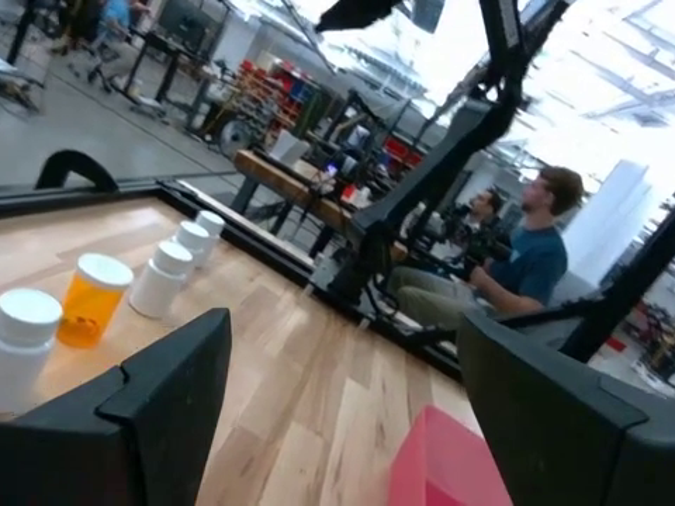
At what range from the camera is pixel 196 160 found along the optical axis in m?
4.400

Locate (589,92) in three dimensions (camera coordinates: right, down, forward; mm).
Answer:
(2420, -1550, 4513)

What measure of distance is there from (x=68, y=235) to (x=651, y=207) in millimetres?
4857

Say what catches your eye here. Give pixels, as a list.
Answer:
- seated person [529,267]

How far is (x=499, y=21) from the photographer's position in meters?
0.667

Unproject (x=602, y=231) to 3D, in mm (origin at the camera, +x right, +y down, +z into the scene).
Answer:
(2450, -201, 4355)

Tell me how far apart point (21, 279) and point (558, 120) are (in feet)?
16.699

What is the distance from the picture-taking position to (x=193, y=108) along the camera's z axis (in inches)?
182.96

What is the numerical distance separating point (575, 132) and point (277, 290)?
4.801 meters

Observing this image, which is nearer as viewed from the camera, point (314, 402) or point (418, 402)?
point (314, 402)

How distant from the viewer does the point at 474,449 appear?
17.66 inches

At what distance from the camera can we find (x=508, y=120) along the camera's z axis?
0.730 metres

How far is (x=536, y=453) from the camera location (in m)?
0.079

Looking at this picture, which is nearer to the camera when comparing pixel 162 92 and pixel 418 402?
pixel 418 402

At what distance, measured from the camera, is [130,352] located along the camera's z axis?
1.262 ft

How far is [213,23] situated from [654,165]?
4510mm

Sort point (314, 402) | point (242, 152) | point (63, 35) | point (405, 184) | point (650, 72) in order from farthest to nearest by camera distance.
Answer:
point (650, 72) > point (63, 35) > point (242, 152) > point (405, 184) > point (314, 402)

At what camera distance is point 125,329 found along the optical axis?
1.345ft
